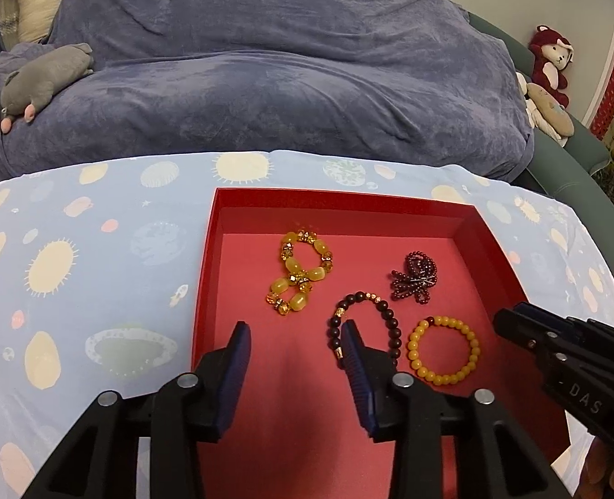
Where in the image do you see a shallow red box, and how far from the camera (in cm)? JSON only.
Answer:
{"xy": [471, 232], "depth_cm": 24.5}

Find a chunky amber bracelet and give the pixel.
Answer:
[300, 273]

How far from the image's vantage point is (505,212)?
0.337 meters

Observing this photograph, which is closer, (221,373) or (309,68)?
(221,373)

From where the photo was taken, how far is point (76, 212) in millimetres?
225

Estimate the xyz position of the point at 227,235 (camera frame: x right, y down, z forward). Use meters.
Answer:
(-0.067, -0.012, 0.231)

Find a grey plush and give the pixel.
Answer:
(49, 82)

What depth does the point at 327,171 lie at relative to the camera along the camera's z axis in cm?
31.7

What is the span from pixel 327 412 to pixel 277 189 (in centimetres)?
16.1

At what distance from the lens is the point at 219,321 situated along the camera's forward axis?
0.182m

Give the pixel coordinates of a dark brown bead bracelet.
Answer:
(378, 311)

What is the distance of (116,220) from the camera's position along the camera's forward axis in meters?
0.226

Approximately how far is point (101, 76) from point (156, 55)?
0.805 ft

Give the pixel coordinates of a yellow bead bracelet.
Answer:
[442,350]

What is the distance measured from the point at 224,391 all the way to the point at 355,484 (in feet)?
0.404

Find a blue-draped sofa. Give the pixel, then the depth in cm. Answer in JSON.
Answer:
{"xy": [272, 73], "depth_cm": 67.1}

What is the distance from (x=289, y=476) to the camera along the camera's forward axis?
12.3 centimetres

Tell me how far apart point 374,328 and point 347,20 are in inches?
45.20

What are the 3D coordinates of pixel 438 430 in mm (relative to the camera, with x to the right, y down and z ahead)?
(34, 45, 54)

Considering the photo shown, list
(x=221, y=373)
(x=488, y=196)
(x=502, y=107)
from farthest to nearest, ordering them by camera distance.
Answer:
(x=502, y=107), (x=488, y=196), (x=221, y=373)

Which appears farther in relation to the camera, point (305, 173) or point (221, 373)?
point (305, 173)

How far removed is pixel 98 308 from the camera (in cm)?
16.8

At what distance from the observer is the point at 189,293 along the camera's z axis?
0.633ft
